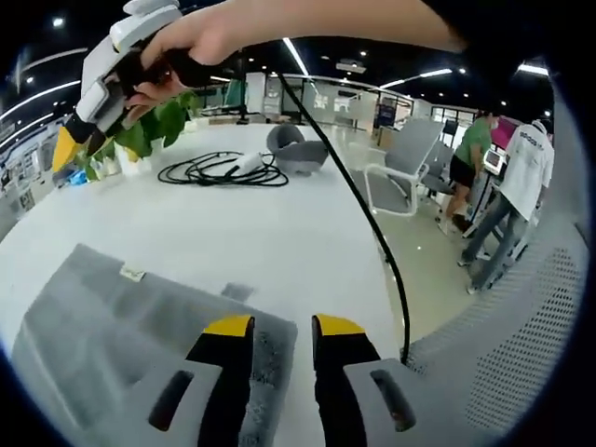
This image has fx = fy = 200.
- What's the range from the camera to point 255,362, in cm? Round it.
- 11 cm
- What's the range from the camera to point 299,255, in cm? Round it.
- 22 cm
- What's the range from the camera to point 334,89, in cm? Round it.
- 480 cm
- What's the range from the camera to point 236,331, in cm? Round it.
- 9 cm
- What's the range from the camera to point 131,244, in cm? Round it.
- 20 cm
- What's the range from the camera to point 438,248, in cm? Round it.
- 158 cm
